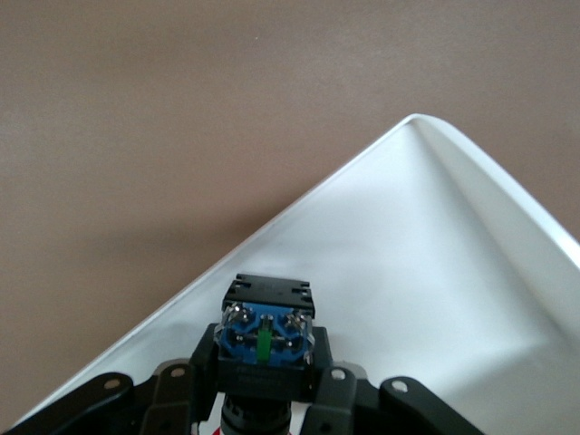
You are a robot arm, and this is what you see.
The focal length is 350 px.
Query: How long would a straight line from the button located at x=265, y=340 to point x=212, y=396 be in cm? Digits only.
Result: 4.3
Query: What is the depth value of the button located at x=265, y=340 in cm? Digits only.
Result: 11.3
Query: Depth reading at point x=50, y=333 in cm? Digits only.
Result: 32.9
